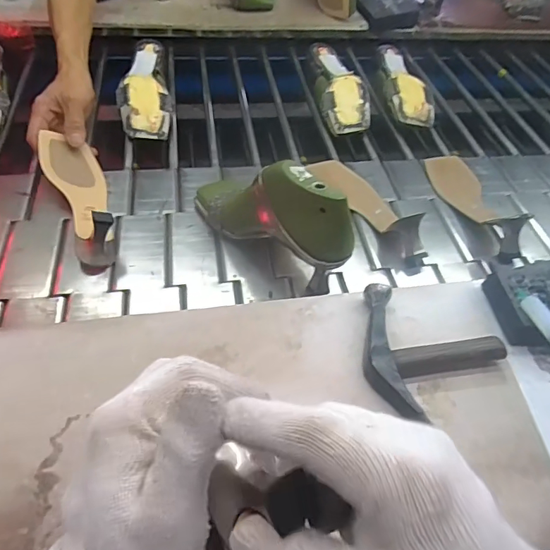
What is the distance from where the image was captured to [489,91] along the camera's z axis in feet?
3.069

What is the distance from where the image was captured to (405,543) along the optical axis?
0.579ft

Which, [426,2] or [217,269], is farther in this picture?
[426,2]

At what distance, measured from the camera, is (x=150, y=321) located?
437mm

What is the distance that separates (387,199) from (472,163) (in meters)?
0.192

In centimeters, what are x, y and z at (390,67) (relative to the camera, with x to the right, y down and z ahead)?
(21.0, -37.6, 82.4)

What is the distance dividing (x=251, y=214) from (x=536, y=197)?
1.537ft

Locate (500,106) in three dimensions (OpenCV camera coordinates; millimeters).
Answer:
(449, -336, 907)

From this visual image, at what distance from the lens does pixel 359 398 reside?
39.5cm

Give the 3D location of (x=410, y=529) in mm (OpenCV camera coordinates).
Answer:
(52, 98, 176)

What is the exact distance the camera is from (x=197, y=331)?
434mm

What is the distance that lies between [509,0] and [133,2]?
877 mm

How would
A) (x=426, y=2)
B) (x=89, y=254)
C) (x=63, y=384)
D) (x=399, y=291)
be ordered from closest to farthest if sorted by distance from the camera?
(x=63, y=384) < (x=399, y=291) < (x=89, y=254) < (x=426, y=2)

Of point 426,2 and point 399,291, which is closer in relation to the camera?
point 399,291

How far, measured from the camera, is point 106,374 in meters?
0.397

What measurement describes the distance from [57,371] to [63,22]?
0.564 metres

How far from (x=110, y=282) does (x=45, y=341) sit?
13.1 cm

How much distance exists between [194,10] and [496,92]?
0.645 m

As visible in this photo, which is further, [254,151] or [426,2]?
[426,2]

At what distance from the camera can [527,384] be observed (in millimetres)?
419

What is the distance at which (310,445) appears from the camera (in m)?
0.188

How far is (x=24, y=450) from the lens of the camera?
355 mm

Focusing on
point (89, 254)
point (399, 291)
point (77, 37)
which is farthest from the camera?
point (77, 37)
